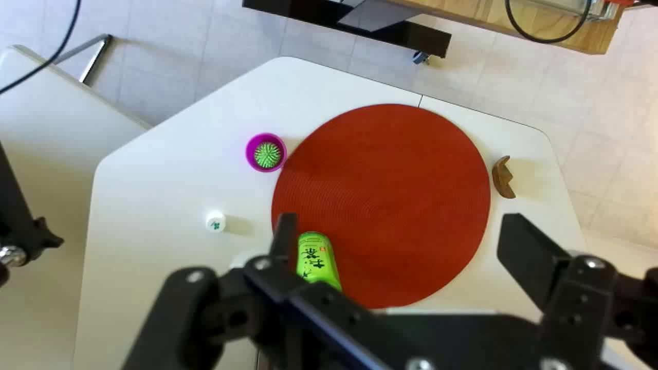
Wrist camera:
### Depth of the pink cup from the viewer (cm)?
55.0 cm

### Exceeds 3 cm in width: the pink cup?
Yes

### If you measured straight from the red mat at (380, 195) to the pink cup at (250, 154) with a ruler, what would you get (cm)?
21.6 cm

